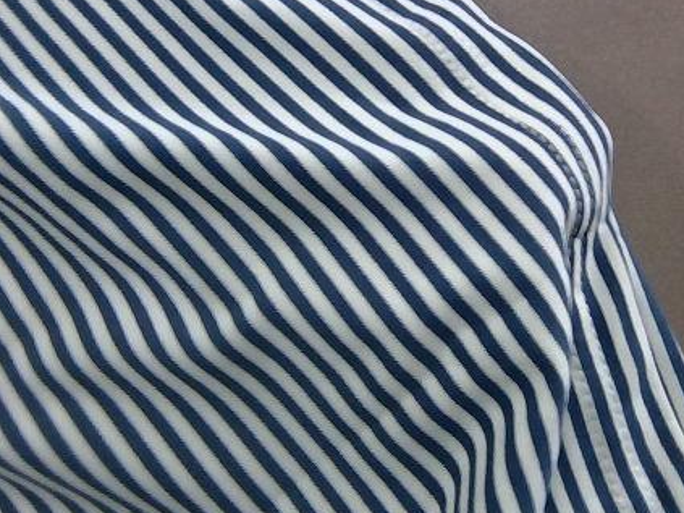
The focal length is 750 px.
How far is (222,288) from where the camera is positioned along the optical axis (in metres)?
0.17

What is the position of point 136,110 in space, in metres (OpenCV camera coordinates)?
(-0.049, -0.035, 0.184)

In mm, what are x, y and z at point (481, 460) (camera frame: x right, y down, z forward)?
(29, 43, 158)

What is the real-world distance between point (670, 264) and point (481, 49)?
2.73 inches

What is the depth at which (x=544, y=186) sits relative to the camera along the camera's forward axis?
163 millimetres

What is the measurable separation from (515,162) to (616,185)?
31mm

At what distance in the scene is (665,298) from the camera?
172mm

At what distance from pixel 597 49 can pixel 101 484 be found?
15.5 centimetres

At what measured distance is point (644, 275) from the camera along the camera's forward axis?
17.1cm

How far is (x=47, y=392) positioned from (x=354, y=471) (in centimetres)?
7.0

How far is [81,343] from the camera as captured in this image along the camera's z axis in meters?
0.17

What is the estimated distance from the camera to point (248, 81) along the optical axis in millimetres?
184

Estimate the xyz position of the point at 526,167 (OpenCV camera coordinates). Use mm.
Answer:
(41, -20, 165)

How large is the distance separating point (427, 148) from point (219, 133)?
0.05 meters

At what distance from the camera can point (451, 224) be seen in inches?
6.52

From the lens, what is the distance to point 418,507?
6.46 inches

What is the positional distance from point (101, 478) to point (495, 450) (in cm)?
8.5

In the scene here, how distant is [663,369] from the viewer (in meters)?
0.16
